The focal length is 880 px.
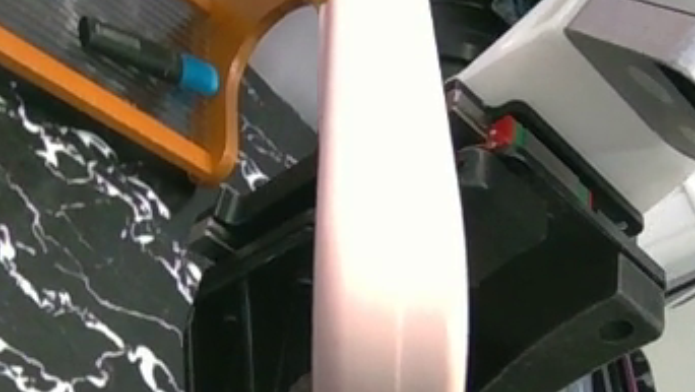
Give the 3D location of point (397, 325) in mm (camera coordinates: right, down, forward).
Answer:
(4, 10, 66)

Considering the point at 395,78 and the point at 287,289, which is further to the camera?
the point at 287,289

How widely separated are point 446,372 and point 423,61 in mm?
34

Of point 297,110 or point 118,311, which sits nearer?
point 118,311

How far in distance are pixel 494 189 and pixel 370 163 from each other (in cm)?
10.0

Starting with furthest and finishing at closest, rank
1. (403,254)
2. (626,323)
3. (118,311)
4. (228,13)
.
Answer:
(228,13) > (118,311) > (626,323) > (403,254)

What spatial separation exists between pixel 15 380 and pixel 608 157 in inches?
13.49

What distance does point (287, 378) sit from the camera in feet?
0.68

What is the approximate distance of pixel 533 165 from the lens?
179mm

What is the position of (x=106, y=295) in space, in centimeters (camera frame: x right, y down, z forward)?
(-13.9, 5.8, 51.2)

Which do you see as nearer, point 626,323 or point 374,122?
point 374,122

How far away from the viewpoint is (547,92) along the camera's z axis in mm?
185

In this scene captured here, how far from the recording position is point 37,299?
0.47 meters

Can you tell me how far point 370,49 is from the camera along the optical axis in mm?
89

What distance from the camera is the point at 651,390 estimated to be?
0.96 metres

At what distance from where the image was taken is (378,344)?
66mm

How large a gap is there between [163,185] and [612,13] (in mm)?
475

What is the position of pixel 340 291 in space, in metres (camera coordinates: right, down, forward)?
(-0.001, 0.007, 0.068)

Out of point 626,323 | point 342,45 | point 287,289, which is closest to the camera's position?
point 342,45

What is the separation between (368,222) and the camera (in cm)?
7.0

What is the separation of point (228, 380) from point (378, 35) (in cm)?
14.6

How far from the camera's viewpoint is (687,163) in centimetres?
19.6

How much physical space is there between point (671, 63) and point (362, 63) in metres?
0.08
